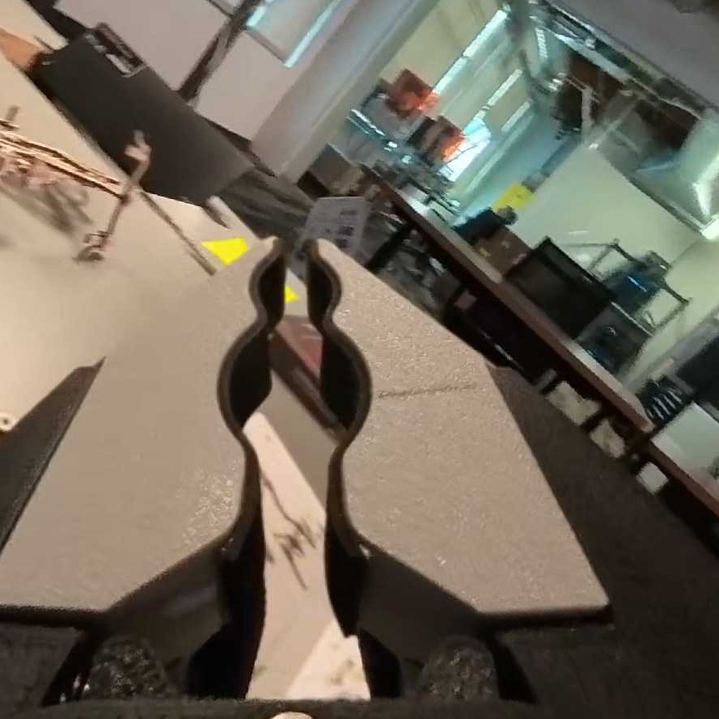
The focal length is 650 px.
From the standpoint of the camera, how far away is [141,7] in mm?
3616

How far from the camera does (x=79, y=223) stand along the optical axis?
1.248 feet

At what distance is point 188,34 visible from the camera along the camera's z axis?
13.397ft

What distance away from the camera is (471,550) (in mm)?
73

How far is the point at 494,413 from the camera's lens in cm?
9.1

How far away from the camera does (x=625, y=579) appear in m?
0.072

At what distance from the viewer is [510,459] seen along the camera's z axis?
84 millimetres
